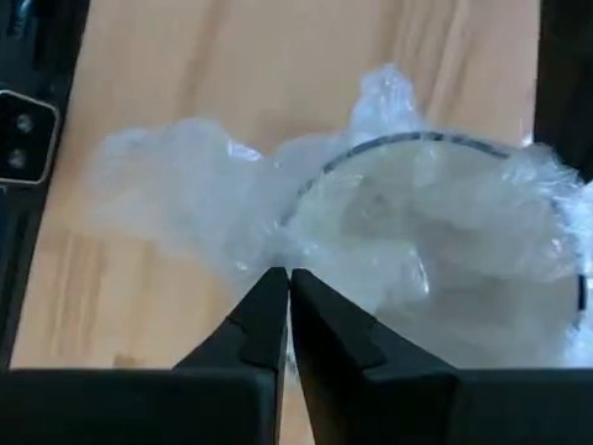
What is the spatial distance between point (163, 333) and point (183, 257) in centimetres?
4.1

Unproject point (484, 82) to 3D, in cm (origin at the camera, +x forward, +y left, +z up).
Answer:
(18.3, -8.2, 6.2)

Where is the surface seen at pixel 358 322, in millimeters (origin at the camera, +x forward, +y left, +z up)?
(75, -11, -18)

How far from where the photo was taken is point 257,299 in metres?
0.084

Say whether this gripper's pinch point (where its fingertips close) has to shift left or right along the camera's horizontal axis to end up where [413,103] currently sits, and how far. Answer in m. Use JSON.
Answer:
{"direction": "right", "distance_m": 0.051}

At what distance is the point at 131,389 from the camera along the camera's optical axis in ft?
0.107

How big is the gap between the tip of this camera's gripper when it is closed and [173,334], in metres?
0.115

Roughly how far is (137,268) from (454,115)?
0.543 ft

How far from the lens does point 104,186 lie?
0.189 meters

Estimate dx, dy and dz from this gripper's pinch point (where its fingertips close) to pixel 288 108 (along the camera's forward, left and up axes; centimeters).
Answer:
(7.5, 0.5, 7.2)

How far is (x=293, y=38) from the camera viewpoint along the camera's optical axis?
18.1cm

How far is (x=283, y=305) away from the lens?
8.1 centimetres

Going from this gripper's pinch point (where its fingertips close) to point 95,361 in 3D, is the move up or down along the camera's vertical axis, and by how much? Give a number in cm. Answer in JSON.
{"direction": "down", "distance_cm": 5.4}

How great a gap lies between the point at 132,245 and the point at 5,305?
0.078 m

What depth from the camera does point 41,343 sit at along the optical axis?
19.9cm

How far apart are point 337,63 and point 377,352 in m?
0.150

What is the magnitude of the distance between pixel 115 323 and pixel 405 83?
0.182m

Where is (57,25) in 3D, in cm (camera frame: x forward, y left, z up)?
(18.1, 11.4, 9.4)

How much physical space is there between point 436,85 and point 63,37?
0.575 ft

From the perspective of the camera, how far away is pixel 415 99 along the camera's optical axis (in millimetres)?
183

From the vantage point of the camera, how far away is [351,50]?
182 mm

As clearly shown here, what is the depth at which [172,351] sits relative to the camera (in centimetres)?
19.8
